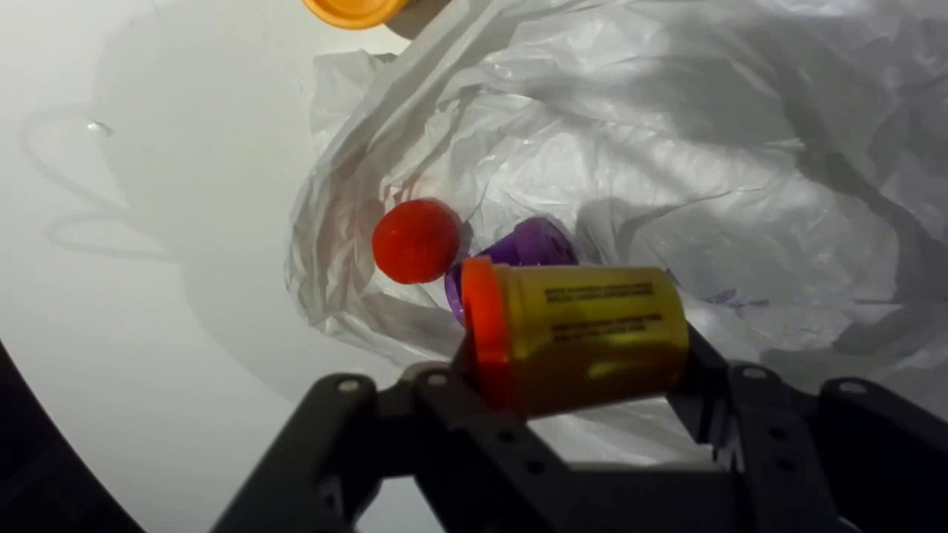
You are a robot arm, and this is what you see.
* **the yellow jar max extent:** 6 cm
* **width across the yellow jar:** 4 cm
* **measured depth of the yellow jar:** 14 cm
